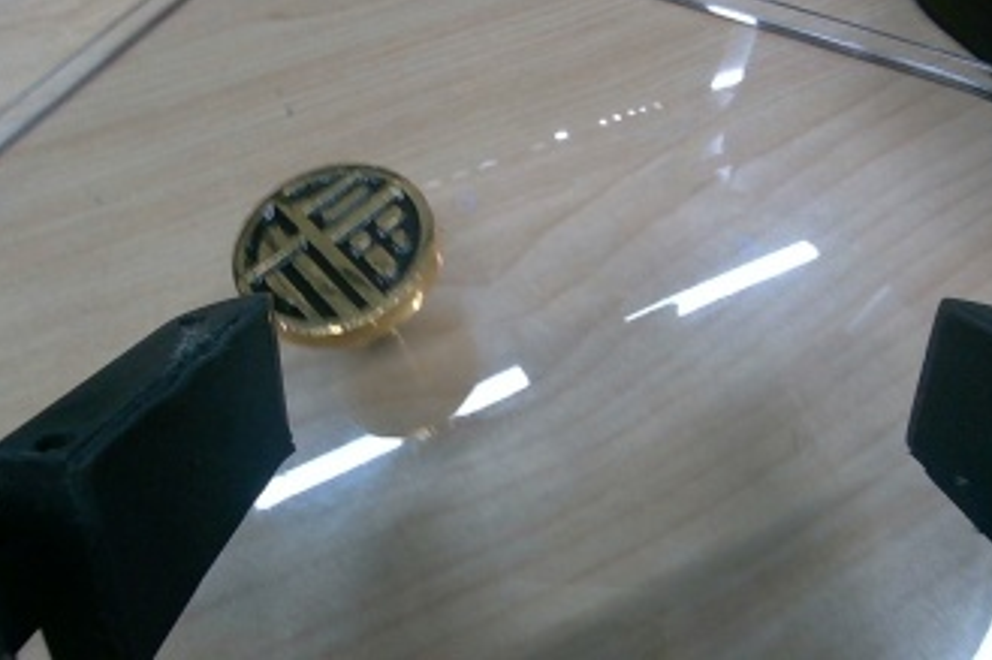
Question: narrower than 16 millimeters, the round gold knob located at [336, 245]? Reply YES or NO.
Answer: NO

Question: Could you estimate how far the round gold knob located at [336, 245] is from the camera in mm? Digits only.
Answer: 104

